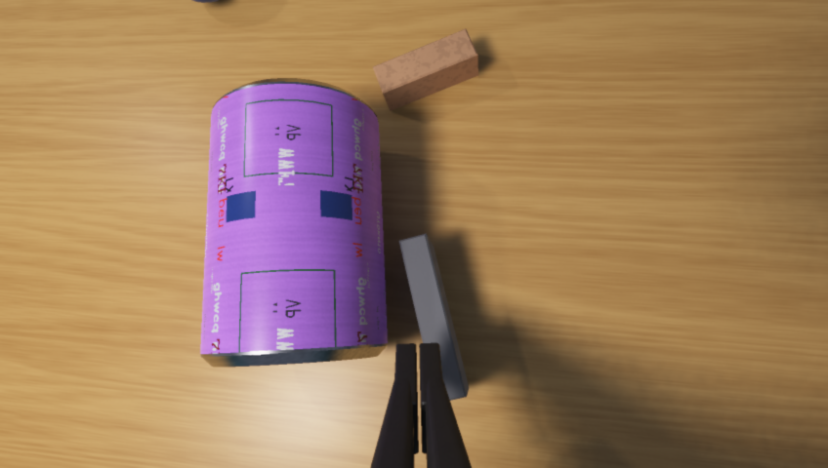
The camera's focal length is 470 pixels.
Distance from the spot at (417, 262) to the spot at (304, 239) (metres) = 0.052 metres
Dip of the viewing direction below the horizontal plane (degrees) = 75°
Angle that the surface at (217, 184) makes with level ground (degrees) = 35°
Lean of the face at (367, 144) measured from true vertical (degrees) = 18°
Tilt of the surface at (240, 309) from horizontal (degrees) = 11°
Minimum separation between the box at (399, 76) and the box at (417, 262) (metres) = 0.078 metres
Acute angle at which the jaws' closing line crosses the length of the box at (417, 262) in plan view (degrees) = 78°
